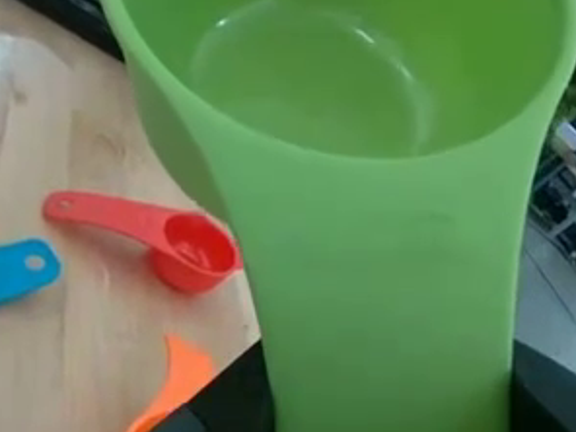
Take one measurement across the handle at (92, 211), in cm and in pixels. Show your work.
Physical span ≈ 7.2 cm
Edge pixels: (48, 200), (163, 229)
Span in the image = √((163 - 48)² + (229 - 200)²) = 119 px
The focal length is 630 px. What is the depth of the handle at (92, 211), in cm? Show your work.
Distance = focal length · physical span / span in the image = 630 · 7.2 / 119 = 38.1 cm
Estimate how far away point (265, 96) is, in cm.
12.3
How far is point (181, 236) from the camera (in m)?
0.43
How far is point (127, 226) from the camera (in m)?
0.40
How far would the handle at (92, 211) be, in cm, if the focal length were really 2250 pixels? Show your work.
Distance = focal length · physical span / span in the image = 2250 · 7.2 / 119 = 136.1 cm
